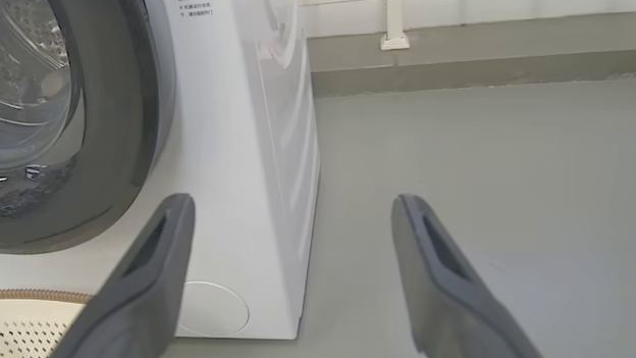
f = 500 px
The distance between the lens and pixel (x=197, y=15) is 383 mm.
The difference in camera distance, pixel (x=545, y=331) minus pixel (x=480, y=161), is -267 mm.
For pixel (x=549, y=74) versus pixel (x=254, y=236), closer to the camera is pixel (x=254, y=236).
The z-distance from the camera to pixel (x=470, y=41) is 1023 mm.
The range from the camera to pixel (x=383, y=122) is 984 mm.
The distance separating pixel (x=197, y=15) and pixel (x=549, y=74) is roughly 826 mm.
